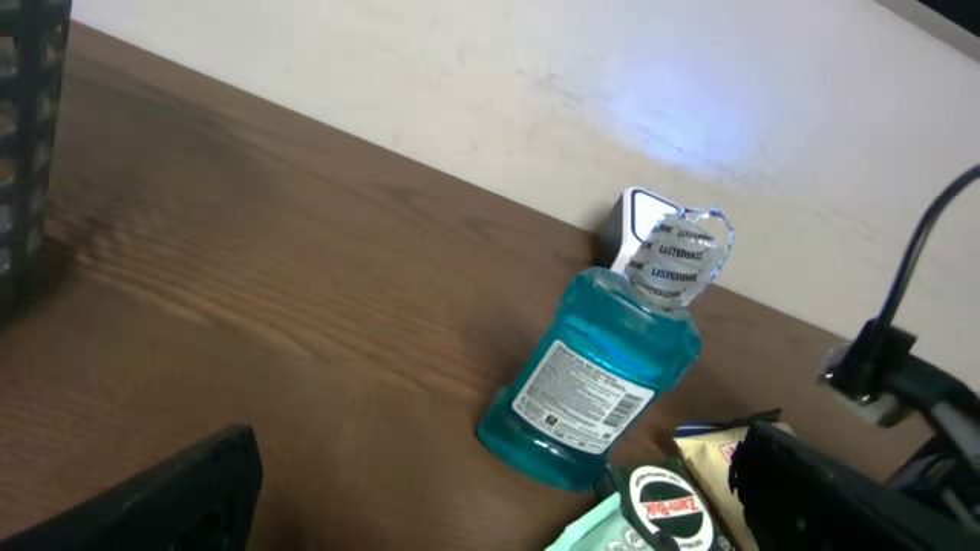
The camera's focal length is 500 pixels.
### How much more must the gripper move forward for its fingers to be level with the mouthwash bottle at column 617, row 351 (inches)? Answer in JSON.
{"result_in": 5.2}

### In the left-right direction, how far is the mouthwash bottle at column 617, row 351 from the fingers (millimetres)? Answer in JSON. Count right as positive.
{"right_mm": 61}

